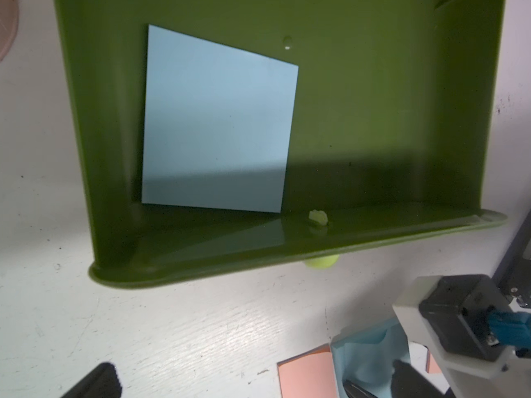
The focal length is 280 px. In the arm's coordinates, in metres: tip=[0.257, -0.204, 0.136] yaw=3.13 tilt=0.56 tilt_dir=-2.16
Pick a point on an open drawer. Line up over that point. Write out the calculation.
Open drawer: pixel (383, 105)
Going straight down, the gripper lands at: (209, 288)
Gap right in the image ~ 0.094 m
Gap up in the image ~ 0.114 m
Image right, in the arm's axes = (cos(yaw), sin(yaw)) = (cos(3.13), sin(3.13)) = (-1.000, 0.012)
Image up, in the arm's axes = (-sin(yaw), cos(yaw)) = (-0.012, -1.000)
Move = gap right * image right + gap up * image up = 0.094 * (-1.000, 0.012) + 0.114 * (-0.012, -1.000) = (-0.095, -0.113) m
New position = tip + move = (0.257, -0.204) + (-0.095, -0.113) = (0.162, -0.317) m
Length of the move = sqrt((-0.095)**2 + (-0.113)**2) = 0.148 m
Lined up before the move (within 0.02 m)? 0.148 >= 0.02, so no
